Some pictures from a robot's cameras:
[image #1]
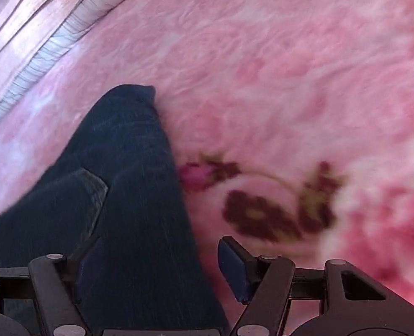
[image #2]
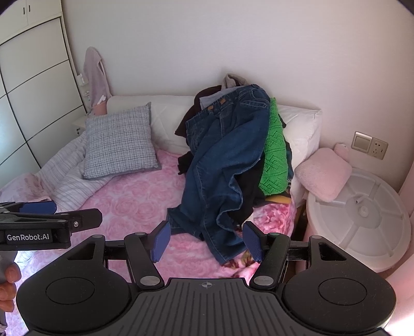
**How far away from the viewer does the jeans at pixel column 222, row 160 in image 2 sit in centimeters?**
Roughly 59.0 centimetres.

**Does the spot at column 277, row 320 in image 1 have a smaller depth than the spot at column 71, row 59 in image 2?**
Yes.

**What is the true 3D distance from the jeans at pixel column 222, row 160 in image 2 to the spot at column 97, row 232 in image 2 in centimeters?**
Roughly 64.9 centimetres.

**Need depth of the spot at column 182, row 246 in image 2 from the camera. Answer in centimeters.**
Roughly 65.2 centimetres.

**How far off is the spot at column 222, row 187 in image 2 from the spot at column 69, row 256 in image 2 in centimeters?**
Roughly 54.3 centimetres.

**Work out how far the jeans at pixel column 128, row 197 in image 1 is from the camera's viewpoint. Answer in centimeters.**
Roughly 20.7 centimetres.

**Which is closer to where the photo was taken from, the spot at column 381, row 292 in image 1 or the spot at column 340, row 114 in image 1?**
The spot at column 381, row 292 in image 1.

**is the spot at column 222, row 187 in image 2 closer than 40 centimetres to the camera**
No.

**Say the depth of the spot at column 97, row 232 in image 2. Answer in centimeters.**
Roughly 75.8 centimetres.

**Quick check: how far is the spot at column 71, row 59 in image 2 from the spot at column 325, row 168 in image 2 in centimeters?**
Roughly 241.5 centimetres.

